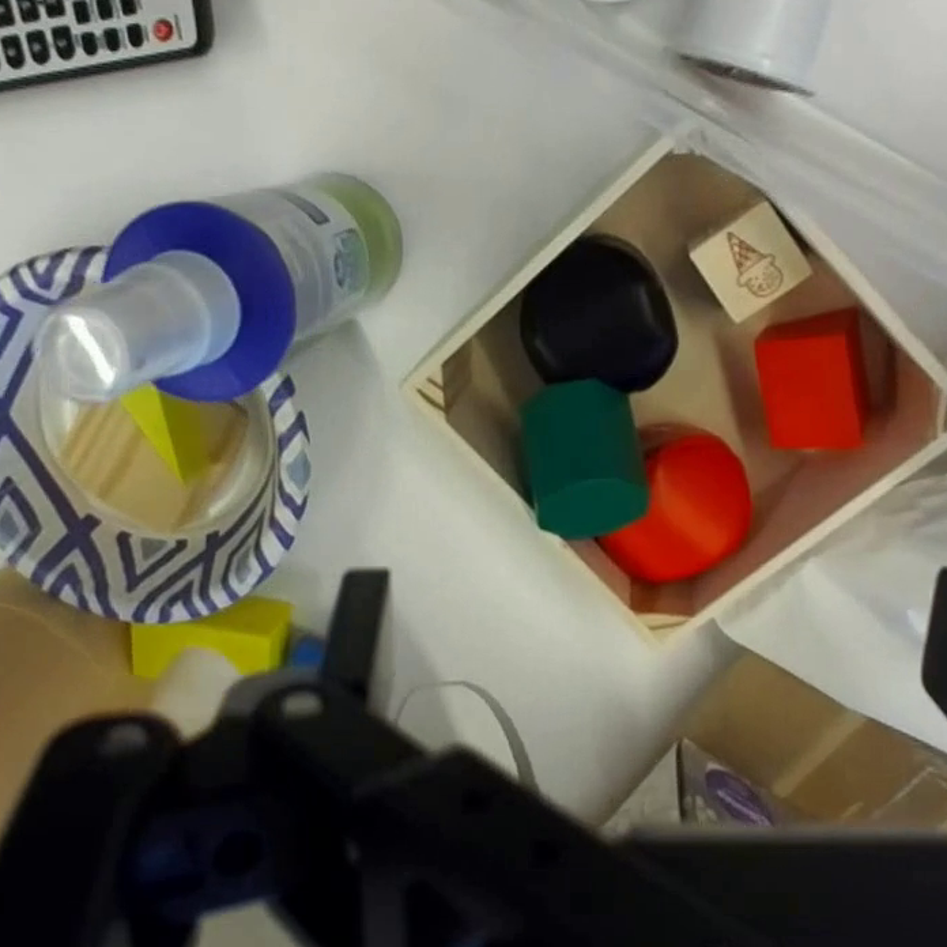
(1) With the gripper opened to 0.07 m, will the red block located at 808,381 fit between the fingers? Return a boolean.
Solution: True
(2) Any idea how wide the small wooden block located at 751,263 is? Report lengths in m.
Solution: ~0.032 m.
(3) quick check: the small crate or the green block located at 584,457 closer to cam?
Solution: The green block.
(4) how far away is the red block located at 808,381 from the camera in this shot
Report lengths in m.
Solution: ~0.348 m.
